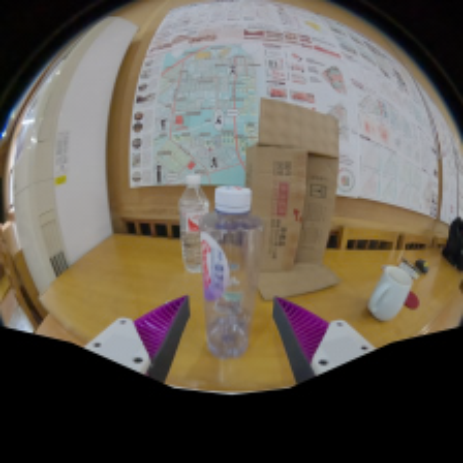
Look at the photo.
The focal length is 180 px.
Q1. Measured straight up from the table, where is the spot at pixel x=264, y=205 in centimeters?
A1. Roughly 17.2 cm.

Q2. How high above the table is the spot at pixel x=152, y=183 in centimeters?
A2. Roughly 19.2 cm.

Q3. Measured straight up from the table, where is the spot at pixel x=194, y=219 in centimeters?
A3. Roughly 13.8 cm.

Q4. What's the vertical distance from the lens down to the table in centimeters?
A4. Roughly 25.3 cm.

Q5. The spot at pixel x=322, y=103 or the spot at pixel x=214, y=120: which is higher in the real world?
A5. The spot at pixel x=322, y=103.

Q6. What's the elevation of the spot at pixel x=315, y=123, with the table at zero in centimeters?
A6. Roughly 37.4 cm.

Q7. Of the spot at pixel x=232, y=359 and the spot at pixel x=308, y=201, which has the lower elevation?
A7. The spot at pixel x=232, y=359.

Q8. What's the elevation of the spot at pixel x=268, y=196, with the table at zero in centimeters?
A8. Roughly 19.3 cm.

